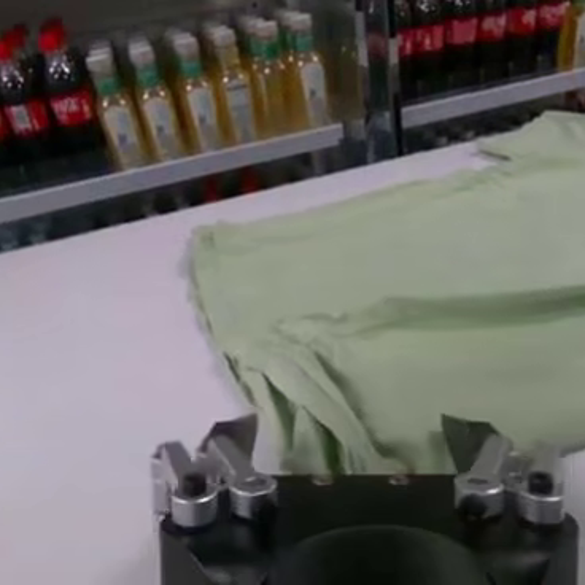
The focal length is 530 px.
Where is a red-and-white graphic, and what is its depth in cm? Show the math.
Pixel: (72, 107)
Opposite edges: (54, 113), (93, 104)
Span in pixels = sqrt((93 - 54)^2 + (113 - 104)^2) = 40 px
Real span: about 6.5 cm
Depth = focal length * real span / span in pixels = 530 * 6.5 / 40 = 86.1 cm
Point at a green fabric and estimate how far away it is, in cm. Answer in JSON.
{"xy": [569, 293], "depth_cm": 33.2}
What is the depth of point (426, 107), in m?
1.054
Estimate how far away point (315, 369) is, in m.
0.299
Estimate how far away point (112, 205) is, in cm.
113.1
